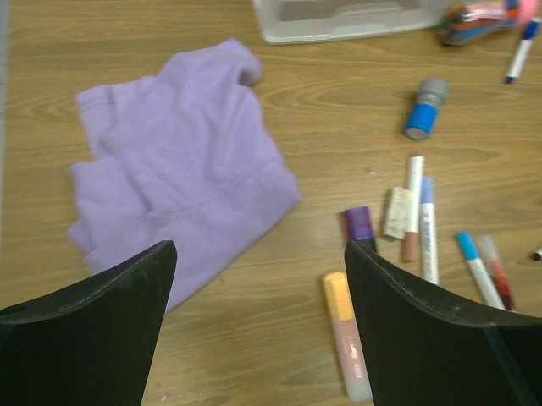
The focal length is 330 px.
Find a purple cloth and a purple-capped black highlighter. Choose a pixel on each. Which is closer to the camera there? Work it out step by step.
Purple cloth: at (187, 169), depth: about 29.5 cm
Purple-capped black highlighter: at (356, 217), depth: about 33.4 cm
Depths: 29.5 < 33.4
Closer to the camera: purple cloth
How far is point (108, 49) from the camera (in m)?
0.342
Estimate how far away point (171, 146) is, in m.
0.300
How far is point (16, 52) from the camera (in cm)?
32.6
